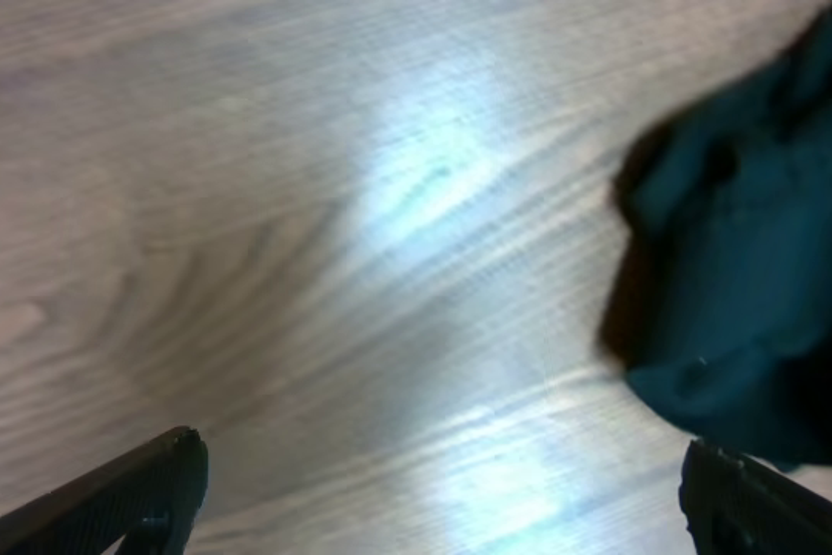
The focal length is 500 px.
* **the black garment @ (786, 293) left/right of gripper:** right
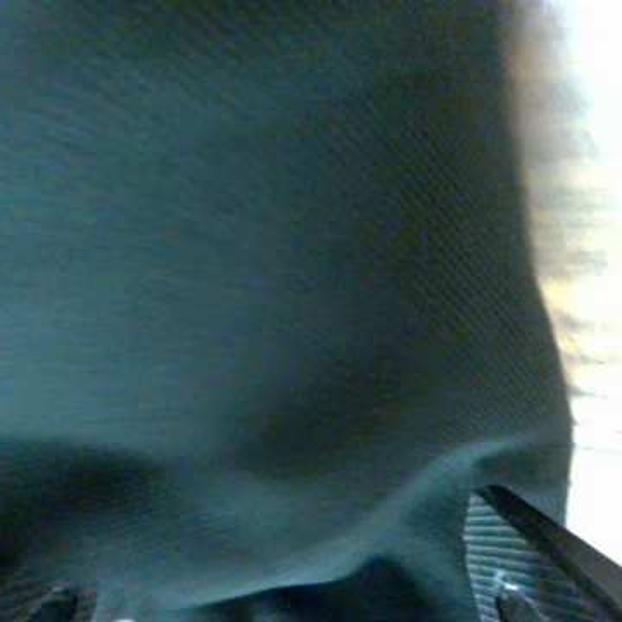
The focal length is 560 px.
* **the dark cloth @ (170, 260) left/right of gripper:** left
